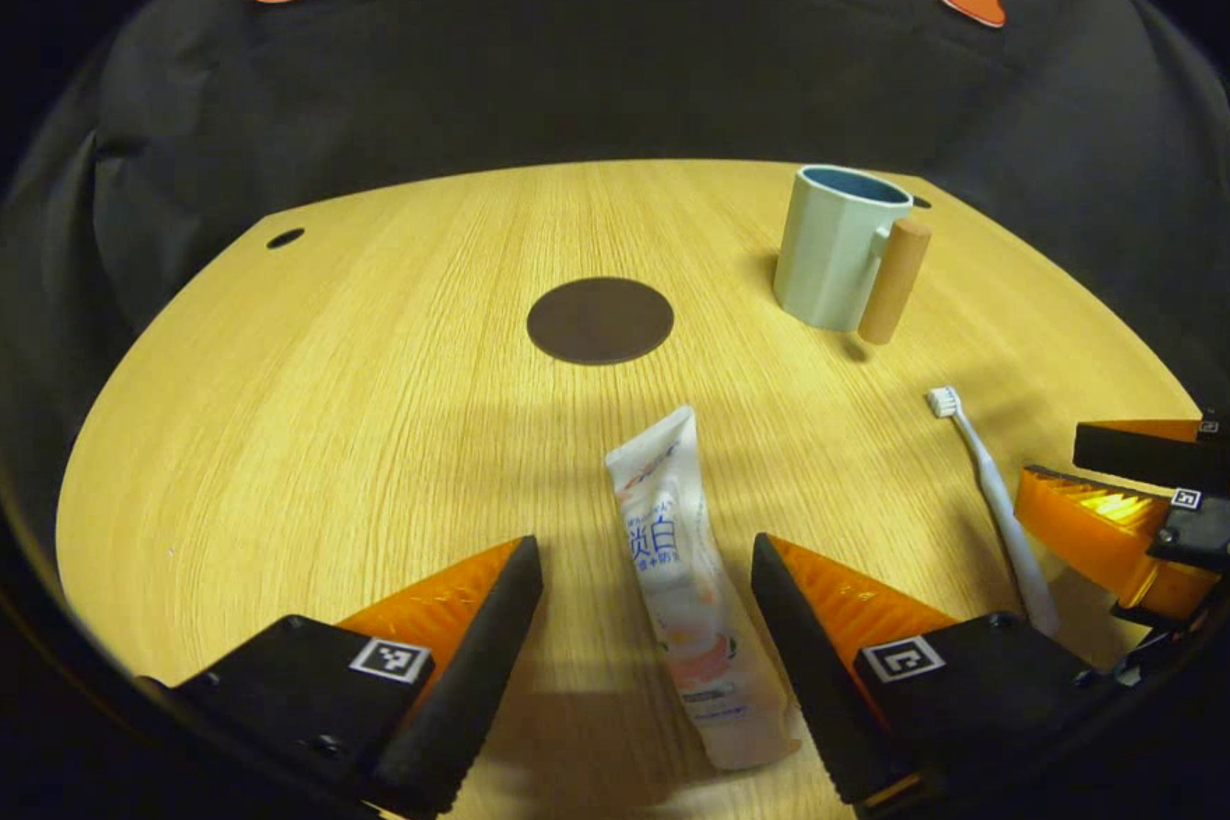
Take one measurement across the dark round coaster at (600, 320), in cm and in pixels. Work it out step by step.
True span ≈ 9.3 cm
Edge pixels: (526, 321), (674, 321)
Span in pixels = 674 - 526 = 148 px
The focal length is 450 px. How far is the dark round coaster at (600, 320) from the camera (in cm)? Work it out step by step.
Distance from the camera = focal length × true span / span in pixels = 450 × 9.3 / 148 = 28.3 cm
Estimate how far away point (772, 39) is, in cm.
39.5
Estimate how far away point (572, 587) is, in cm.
15.0
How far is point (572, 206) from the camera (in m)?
0.416
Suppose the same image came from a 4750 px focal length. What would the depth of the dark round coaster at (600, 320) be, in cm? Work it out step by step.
Distance from the camera = focal length × true span / span in pixels = 4750 × 9.3 / 148 = 298.5 cm
